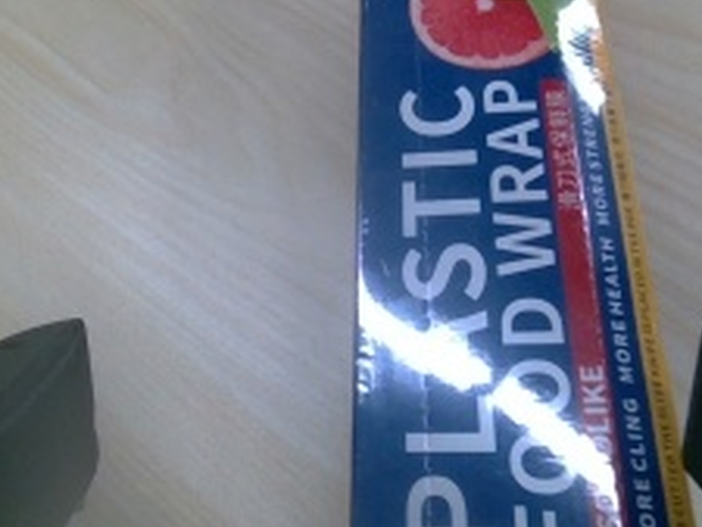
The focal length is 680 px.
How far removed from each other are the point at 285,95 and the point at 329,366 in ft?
0.274

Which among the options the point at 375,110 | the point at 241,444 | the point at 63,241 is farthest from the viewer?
the point at 63,241

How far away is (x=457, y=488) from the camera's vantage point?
0.099m

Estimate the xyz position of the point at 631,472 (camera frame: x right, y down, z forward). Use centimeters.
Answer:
(4.1, 3.1, 9.8)

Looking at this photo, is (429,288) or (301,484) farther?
(301,484)

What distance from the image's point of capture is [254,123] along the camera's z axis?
195 millimetres

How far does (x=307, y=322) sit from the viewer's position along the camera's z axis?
0.167 meters

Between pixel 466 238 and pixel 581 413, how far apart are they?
34 millimetres

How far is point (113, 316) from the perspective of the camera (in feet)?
0.555

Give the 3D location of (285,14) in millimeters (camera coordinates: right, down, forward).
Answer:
(-20, -77, 213)

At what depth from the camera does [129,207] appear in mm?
184

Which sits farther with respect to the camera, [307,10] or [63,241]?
[307,10]

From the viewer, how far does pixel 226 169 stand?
0.617 ft

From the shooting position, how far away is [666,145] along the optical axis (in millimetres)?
187

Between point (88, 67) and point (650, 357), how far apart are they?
177 millimetres

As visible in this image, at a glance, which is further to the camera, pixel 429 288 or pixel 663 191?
pixel 663 191

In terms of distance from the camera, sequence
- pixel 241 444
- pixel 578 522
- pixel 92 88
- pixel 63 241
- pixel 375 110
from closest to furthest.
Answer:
pixel 578 522 < pixel 375 110 < pixel 241 444 < pixel 63 241 < pixel 92 88

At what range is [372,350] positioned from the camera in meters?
0.110

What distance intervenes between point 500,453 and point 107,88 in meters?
0.161

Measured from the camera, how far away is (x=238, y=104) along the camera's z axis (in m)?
0.198

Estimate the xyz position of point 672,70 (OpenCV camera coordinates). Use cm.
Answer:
(9.1, -5.4, 19.8)

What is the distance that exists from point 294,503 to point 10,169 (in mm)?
124

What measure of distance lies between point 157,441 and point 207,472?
14mm
